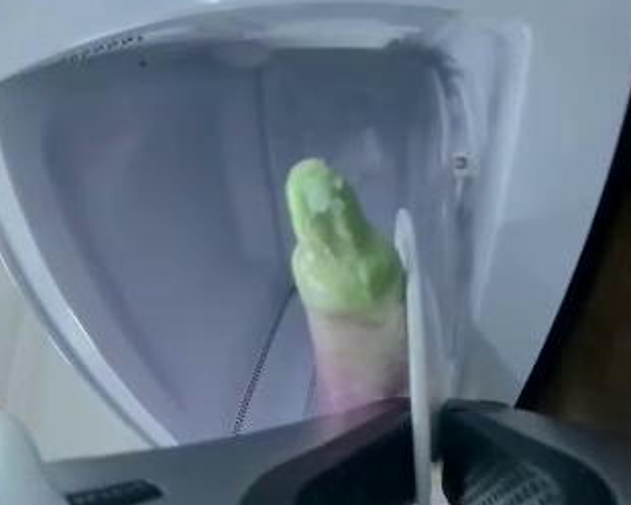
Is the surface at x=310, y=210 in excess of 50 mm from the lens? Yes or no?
Yes
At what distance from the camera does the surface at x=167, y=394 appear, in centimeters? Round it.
Approx. 20 cm
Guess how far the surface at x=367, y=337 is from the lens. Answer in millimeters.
Approx. 102 mm
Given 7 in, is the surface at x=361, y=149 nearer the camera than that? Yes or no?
No
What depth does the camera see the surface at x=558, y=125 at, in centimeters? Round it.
Approx. 5 cm
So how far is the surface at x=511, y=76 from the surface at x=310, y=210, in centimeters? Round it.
Approx. 7 cm
